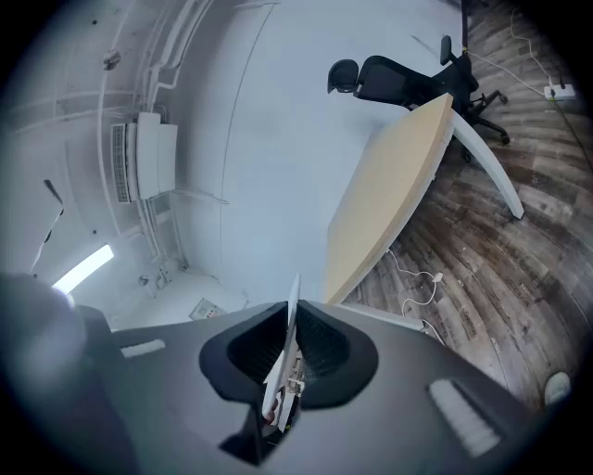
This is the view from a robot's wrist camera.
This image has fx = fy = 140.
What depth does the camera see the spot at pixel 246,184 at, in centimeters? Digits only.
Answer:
159.0
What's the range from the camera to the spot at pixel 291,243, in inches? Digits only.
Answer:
71.0
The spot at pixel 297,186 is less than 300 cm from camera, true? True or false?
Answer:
true
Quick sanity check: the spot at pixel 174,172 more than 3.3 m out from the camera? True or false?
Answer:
false
